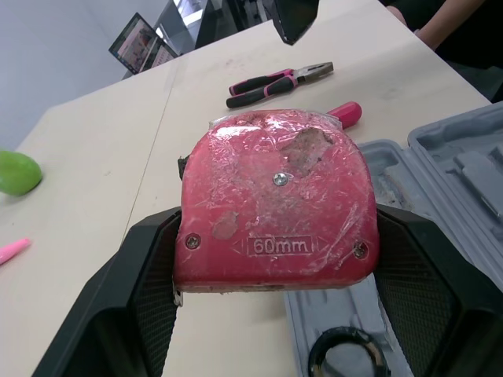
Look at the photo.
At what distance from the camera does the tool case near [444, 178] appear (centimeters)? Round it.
23
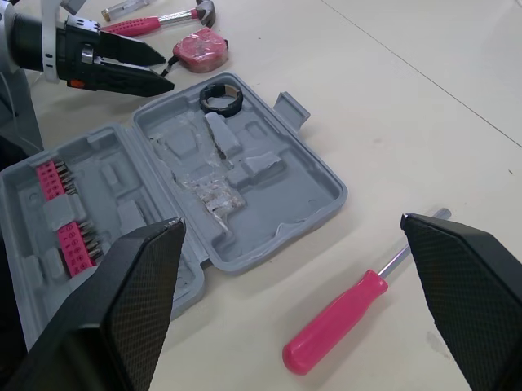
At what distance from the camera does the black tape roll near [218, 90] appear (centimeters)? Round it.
34
